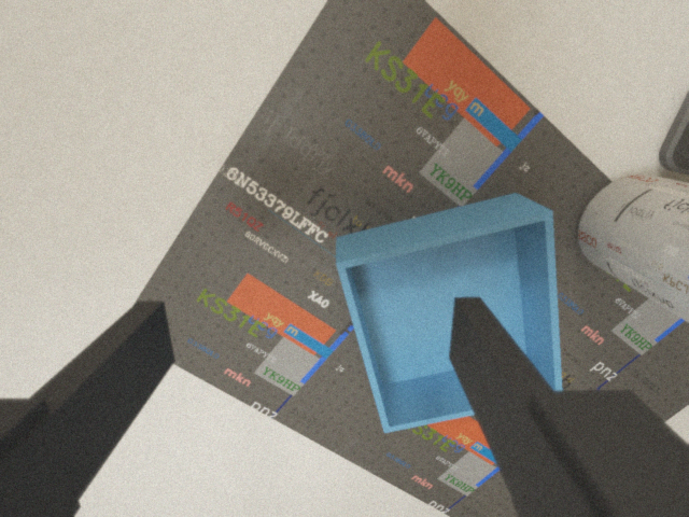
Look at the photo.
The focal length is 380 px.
- Which is closest to the pincers, the spot at pixel (459, 225) or the tray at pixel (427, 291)?
- The spot at pixel (459, 225)
- aligned with the spot at pixel (289, 112) within 3 centimetres? (yes/no)
- No
- Along the approach direction, how far must the gripper still advance to reach the spot at pixel (289, 112)? No need to be exact. Write numbers in words.
- Ten centimetres
- What's the fingertip-to-target distance if the target is the spot at pixel (296, 214)? No need to be exact. Write numbers in words.
- Ten centimetres
